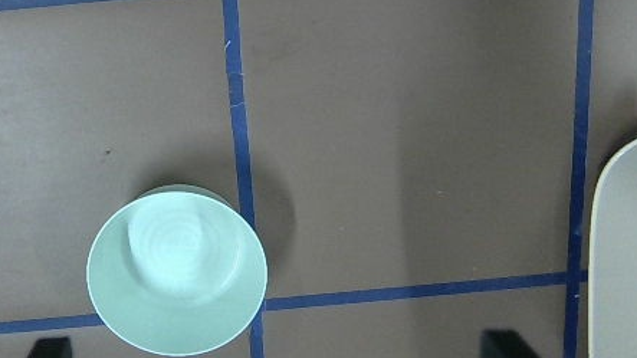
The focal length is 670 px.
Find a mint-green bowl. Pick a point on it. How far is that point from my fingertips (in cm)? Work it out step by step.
Where the fingertips would meet: pixel (272, 348), depth ≈ 16.0 cm
Mint-green bowl: pixel (177, 269), depth ≈ 48.6 cm
Forward = object depth - fingertip depth = 48.6 - 16.0 = 32.6 cm
Right of the fingertips ≈ -4.5 cm
Down from the fingertips ≈ 6.0 cm
Straight-line distance = √(forward² + right² + down²) = √(32.6² + (-4.5)² + 6.0²) = 33.5 cm
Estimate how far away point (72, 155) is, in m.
0.465
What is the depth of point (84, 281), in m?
0.489
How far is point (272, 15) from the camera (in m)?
0.443
